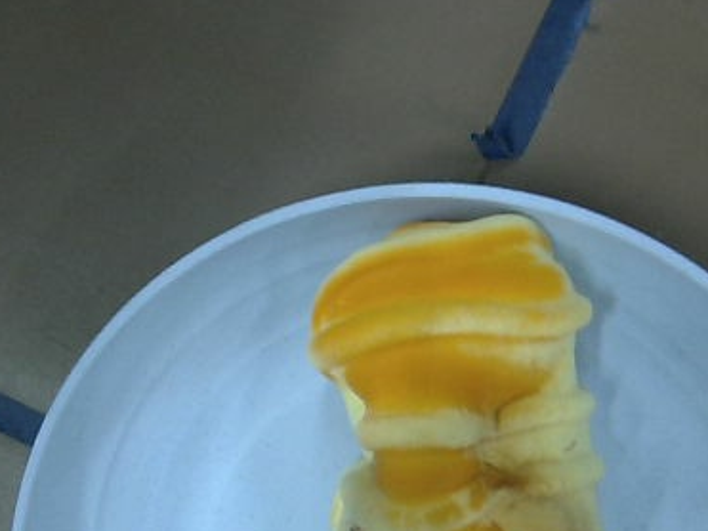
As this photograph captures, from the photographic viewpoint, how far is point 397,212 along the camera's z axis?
0.200 meters

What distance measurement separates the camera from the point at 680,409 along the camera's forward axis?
0.700 feet

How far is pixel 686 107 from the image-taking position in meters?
0.216

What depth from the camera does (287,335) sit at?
0.221 meters

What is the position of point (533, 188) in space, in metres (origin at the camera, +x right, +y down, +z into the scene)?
(0.044, -0.019, 0.220)

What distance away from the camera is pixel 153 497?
0.224 metres

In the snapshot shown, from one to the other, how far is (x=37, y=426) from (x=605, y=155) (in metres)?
0.163

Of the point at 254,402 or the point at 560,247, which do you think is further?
the point at 254,402

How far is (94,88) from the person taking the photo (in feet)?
0.752

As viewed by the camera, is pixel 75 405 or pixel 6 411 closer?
pixel 75 405

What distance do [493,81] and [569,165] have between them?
0.028 metres

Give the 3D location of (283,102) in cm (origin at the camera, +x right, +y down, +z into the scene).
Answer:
(-1.8, -4.1, 22.5)

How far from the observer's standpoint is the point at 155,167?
0.750 feet

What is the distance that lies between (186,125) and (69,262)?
0.156 ft

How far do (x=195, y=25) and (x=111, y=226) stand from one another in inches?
2.18

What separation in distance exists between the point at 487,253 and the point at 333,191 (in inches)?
2.09

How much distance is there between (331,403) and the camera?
8.79 inches

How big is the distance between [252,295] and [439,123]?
0.205 feet

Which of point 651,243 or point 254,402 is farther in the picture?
point 254,402

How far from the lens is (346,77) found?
0.732 ft

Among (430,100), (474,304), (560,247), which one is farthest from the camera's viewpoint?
(430,100)

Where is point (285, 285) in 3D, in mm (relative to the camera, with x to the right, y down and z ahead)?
(-17, 5, 214)

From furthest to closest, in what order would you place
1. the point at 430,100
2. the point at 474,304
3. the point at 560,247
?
the point at 430,100, the point at 560,247, the point at 474,304
